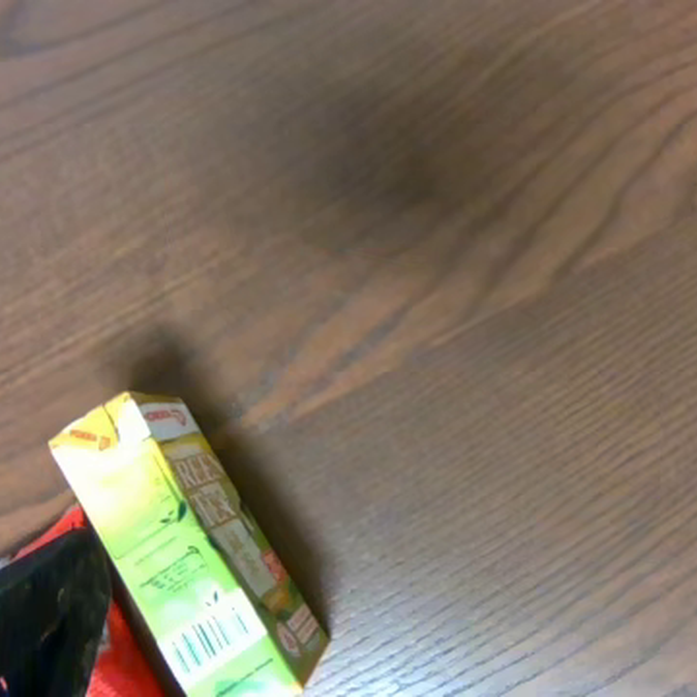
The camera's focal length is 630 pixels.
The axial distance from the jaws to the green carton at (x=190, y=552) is 10.8 cm.
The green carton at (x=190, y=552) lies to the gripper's left.
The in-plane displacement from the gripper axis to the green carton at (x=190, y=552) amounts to 8.1 cm left and 9.6 cm down.
